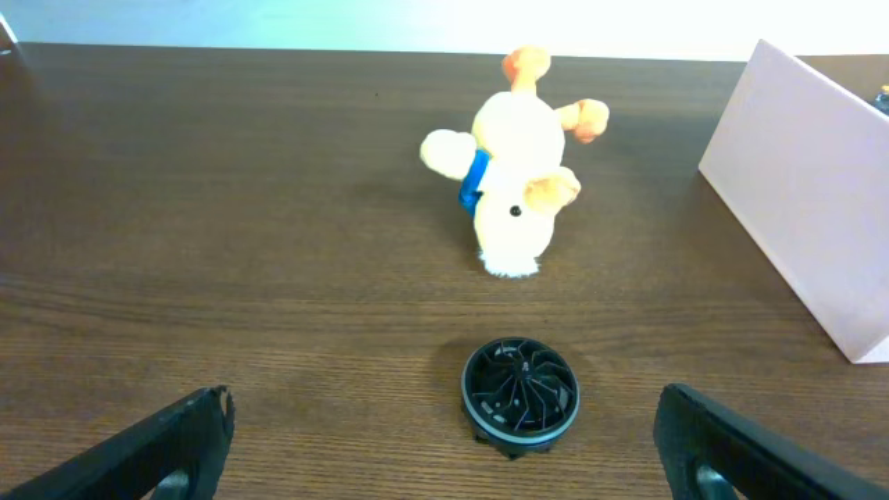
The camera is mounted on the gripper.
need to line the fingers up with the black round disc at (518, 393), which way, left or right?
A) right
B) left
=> A
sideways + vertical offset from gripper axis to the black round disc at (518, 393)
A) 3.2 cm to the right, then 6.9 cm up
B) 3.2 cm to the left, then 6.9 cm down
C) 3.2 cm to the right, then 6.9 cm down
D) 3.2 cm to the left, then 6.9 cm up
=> C
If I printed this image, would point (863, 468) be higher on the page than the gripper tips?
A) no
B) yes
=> A
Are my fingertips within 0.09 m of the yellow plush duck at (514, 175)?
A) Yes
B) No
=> B
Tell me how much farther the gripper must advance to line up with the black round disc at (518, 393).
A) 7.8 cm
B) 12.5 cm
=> A
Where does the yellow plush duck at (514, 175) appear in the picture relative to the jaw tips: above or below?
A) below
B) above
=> B
